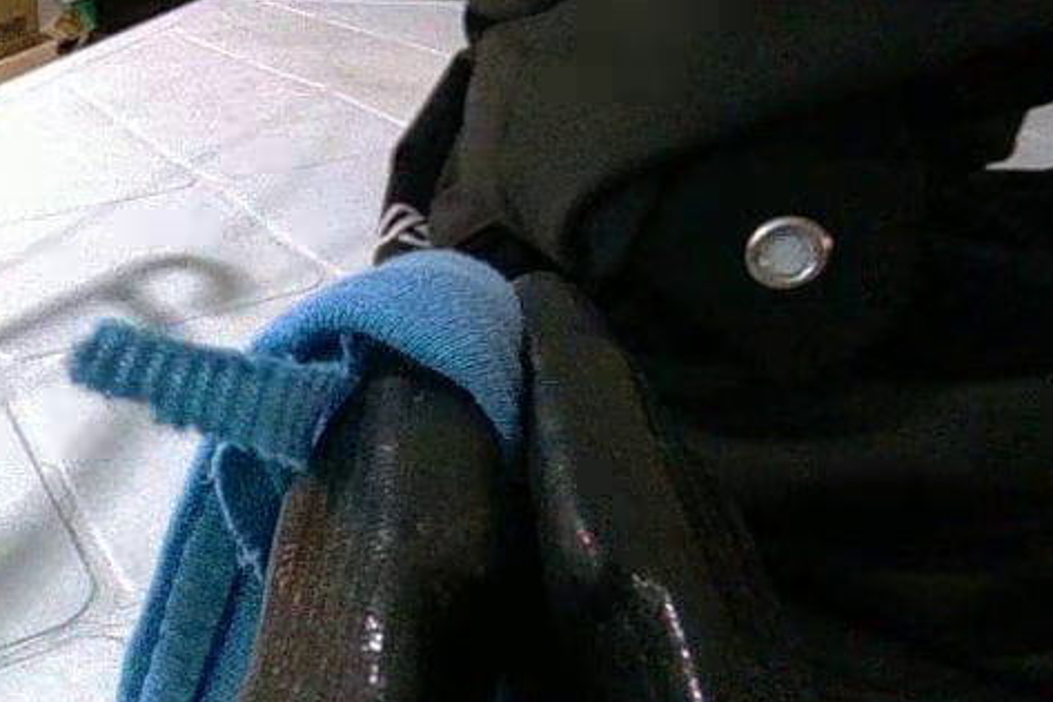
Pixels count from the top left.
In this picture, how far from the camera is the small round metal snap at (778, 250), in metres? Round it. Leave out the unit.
0.15

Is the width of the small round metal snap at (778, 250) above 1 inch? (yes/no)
no

